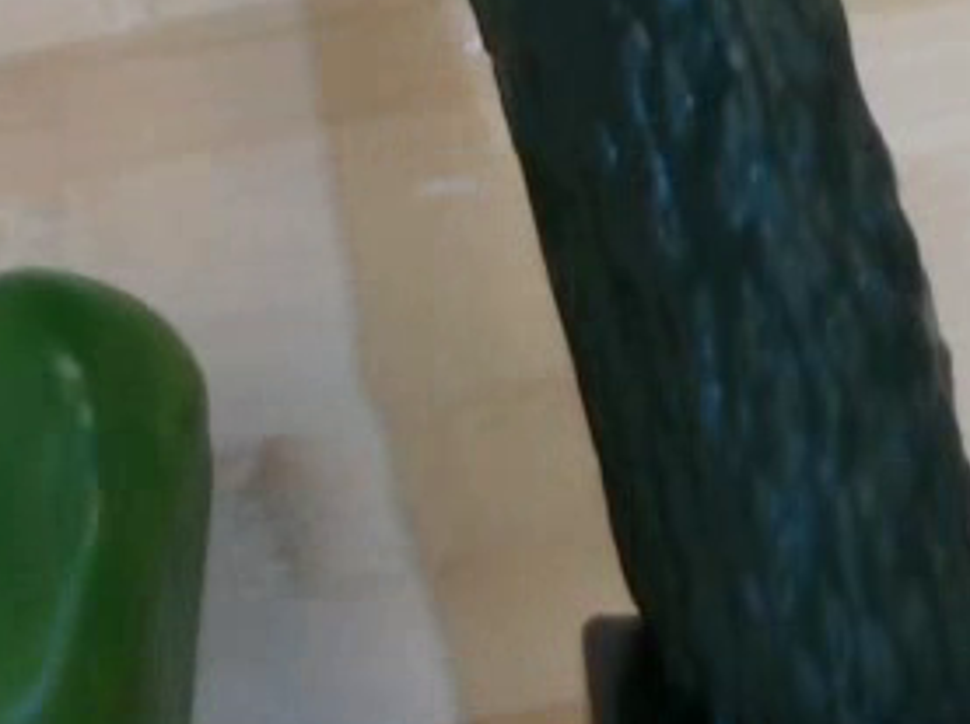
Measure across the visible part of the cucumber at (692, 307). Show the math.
True size ≈ 2.8 cm
Opposite edges: (569, 341), (917, 247)
Apparent size = √((917 − 569)² + (341 − 247)²) = 360 px
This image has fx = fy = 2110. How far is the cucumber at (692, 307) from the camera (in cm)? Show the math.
Distance = focal length × true size / apparent size = 2110 × 2.8 / 360 = 16.4 cm
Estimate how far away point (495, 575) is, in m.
0.306
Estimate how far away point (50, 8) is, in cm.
34.3
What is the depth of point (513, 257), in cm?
32.4
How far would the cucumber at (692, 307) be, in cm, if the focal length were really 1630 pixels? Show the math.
Distance = focal length × true size / apparent size = 1630 × 2.8 / 360 = 12.7 cm
